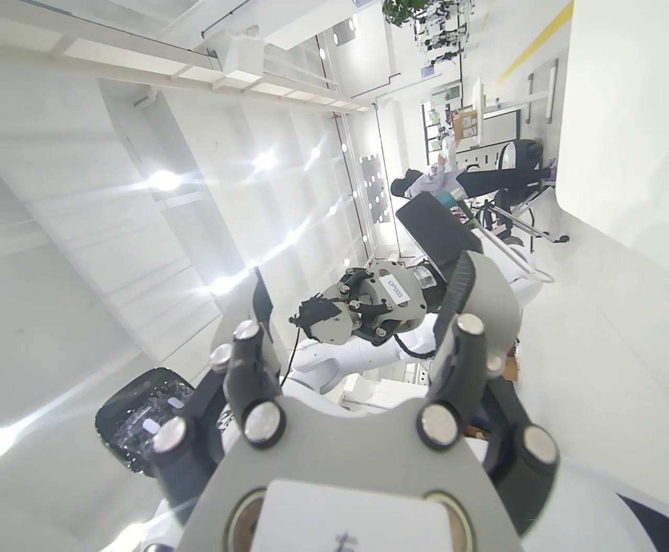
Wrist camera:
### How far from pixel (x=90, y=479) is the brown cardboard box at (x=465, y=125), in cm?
608.7 centimeters

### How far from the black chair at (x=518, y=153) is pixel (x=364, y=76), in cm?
553.8 centimeters

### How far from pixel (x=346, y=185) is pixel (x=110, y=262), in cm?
542.2 centimeters

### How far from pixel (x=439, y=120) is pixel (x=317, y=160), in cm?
338.0 centimeters

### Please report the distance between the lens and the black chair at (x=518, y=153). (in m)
2.328 meters

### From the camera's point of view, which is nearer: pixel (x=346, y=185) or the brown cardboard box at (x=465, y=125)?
the brown cardboard box at (x=465, y=125)

